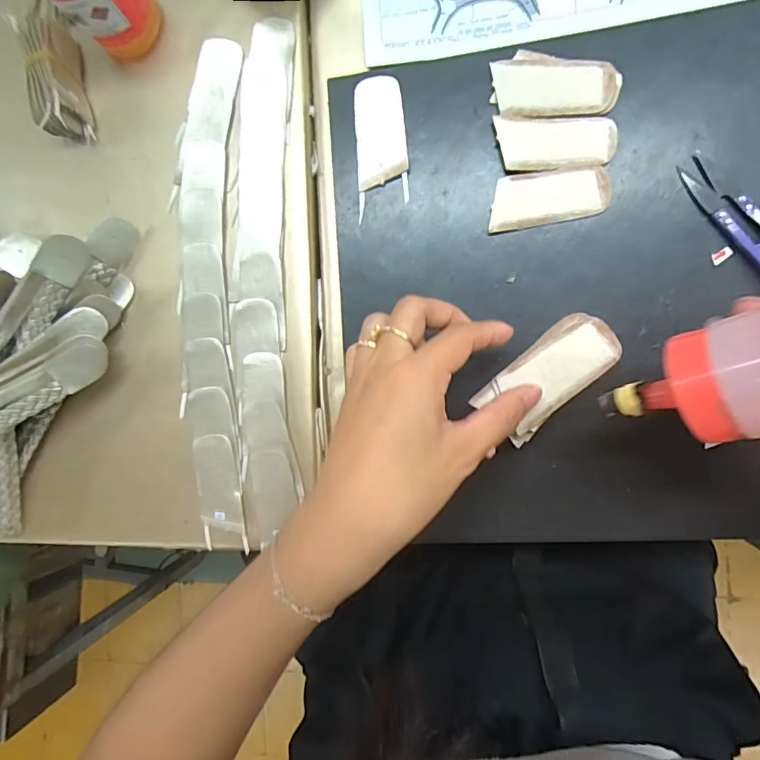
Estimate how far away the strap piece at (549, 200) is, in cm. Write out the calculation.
Opposite edges: (490, 207), (611, 187)
True span ≈ 7.3 cm
Span in the image = sqrt((611 - 490)^2 + (207 - 187)^2) = 123 px
Focal length ≈ 470 px
Distance = focal length * true span / span in the image = 470 * 7.3 / 123 = 27.9 cm
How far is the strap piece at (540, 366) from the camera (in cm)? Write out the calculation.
Opposite edges: (510, 438), (619, 341)
True span ≈ 7.9 cm
Span in the image = sqrt((619 - 510)^2 + (438 - 341)^2) = 146 px
Distance = focal length * true span / span in the image = 470 * 7.9 / 146 = 25.4 cm
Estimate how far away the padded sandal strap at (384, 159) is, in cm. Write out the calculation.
Opposite edges: (355, 86), (362, 220)
True span ≈ 8.6 cm
Span in the image = sqrt((362 - 355)^2 + (220 - 86)^2) = 134 px
Distance = focal length * true span / span in the image = 470 * 8.6 / 134 = 30.2 cm
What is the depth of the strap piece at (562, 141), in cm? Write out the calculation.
Opposite edges: (498, 143), (617, 143)
True span ≈ 7.1 cm
Span in the image = 617 - 498 = 119 px
Distance = focal length * true span / span in the image = 470 * 7.1 / 119 = 28.0 cm
